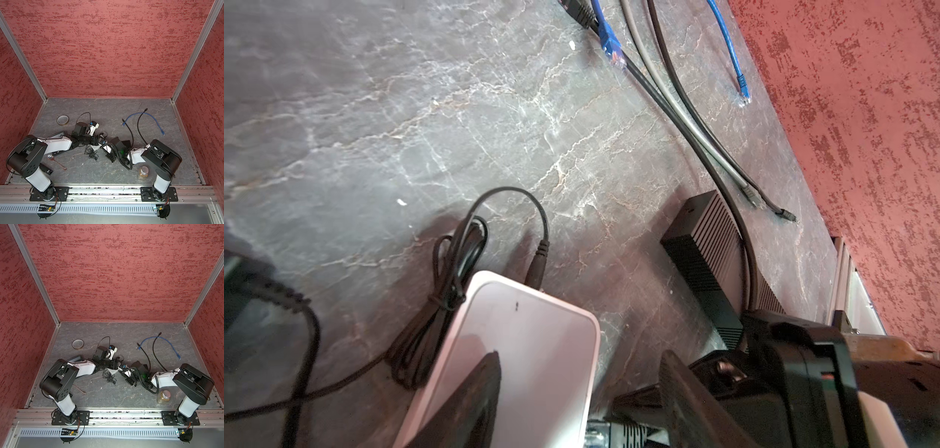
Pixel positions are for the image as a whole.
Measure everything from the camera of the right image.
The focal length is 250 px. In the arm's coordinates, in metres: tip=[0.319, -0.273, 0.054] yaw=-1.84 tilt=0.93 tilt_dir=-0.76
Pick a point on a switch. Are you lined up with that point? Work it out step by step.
Switch: pixel (534, 349)
Where the gripper would land, going straight down: (551, 360)
Gap right in the picture ≈ -0.008 m
Gap up in the picture ≈ 0.004 m
Picture right, in the arm's axes = (cos(yaw), sin(yaw)) = (cos(-1.84), sin(-1.84)) = (-0.266, -0.964)
Picture up, in the arm's axes = (-sin(yaw), cos(yaw)) = (0.964, -0.266)
Move = gap right × picture right + gap up × picture up = -0.008 × (-0.266, -0.964) + 0.004 × (0.964, -0.266) = (0.006, 0.007) m
Goal = tip + move = (0.319, -0.273) + (0.006, 0.007) = (0.325, -0.266) m
Distance to move = √(0.006² + 0.007²) = 0.009 m
Lined up (within 0.02 m)? 0.009 < 0.02, so yes
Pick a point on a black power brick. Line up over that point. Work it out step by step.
Black power brick: pixel (708, 248)
Where the gripper would land, going straight down: (551, 360)
Gap right in the picture ≈ 0.133 m
Gap up in the picture ≈ 0.062 m
Picture right, in the arm's axes = (cos(yaw), sin(yaw)) = (cos(-1.84), sin(-1.84)) = (-0.266, -0.964)
Picture up, in the arm's axes = (-sin(yaw), cos(yaw)) = (0.964, -0.266)
Move = gap right × picture right + gap up × picture up = 0.133 × (-0.266, -0.964) + 0.062 × (0.964, -0.266) = (0.024, -0.145) m
Goal = tip + move = (0.319, -0.273) + (0.024, -0.145) = (0.343, -0.418) m
Distance to move = √(0.024² + (-0.145)²) = 0.147 m
Lined up already (within 0.02 m)? 0.147 ≥ 0.02, so no
